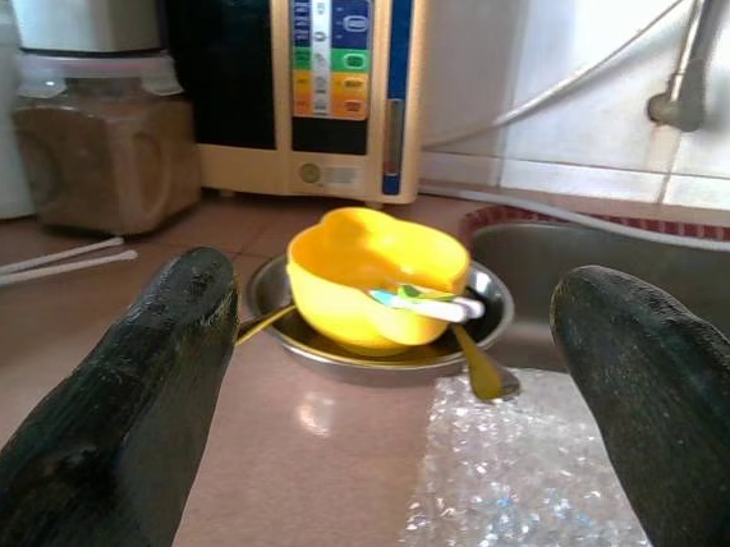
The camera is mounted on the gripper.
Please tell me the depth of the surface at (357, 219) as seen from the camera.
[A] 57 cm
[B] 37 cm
B
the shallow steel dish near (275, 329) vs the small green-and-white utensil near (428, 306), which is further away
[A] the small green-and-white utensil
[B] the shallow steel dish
B
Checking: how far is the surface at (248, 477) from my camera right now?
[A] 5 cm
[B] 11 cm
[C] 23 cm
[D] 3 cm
C
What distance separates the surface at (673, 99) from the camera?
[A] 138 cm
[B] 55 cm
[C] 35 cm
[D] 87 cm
B
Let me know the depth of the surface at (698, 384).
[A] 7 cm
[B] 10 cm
A
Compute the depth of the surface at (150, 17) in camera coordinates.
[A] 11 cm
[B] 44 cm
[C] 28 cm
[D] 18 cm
B
